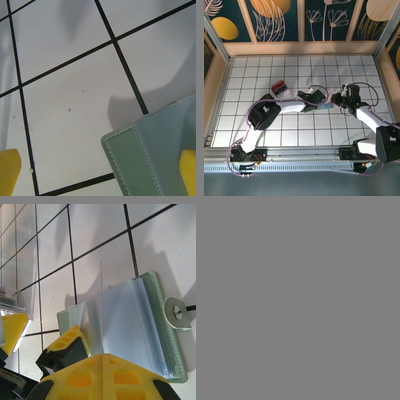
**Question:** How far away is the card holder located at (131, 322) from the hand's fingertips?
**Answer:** That's about 79 mm.

